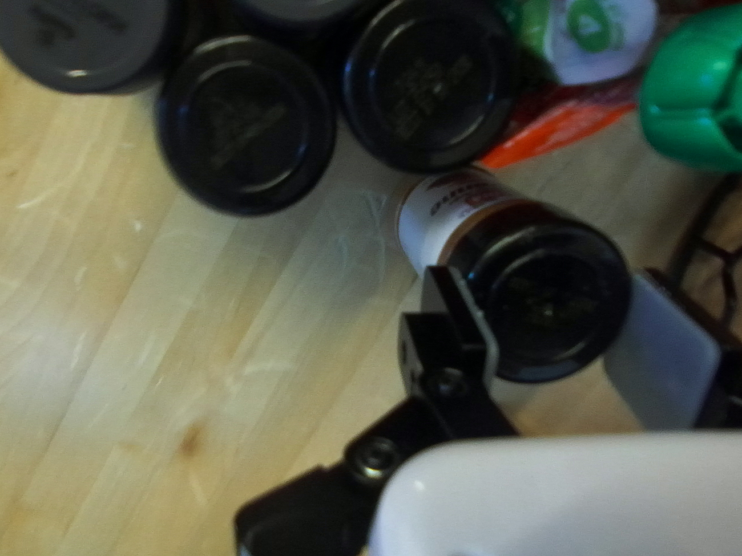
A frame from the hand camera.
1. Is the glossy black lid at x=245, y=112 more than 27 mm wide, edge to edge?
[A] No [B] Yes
[B] Yes
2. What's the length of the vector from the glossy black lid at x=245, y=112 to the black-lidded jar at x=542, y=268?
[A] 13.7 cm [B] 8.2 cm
[B] 8.2 cm
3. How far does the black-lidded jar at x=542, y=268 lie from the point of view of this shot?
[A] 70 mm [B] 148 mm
[B] 148 mm
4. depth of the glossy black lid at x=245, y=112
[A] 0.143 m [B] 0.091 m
[A] 0.143 m
